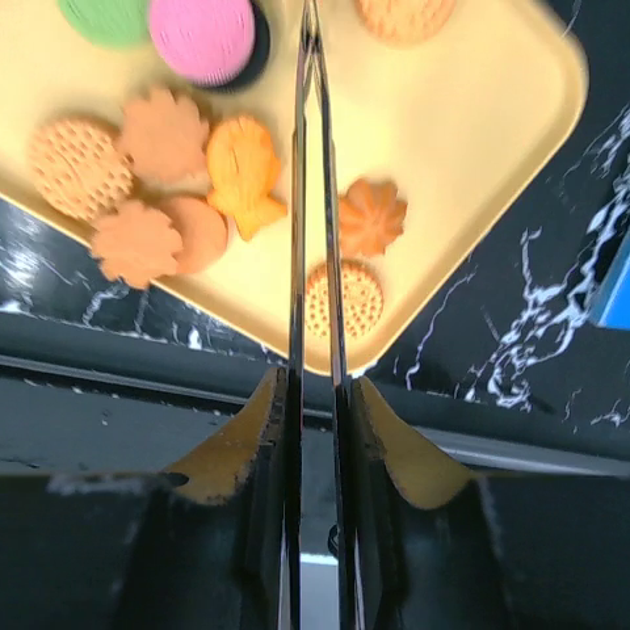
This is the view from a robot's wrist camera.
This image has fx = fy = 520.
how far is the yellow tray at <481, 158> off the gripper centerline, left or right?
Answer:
Right 8.6 cm
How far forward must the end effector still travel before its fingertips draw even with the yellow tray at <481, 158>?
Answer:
16.6 cm
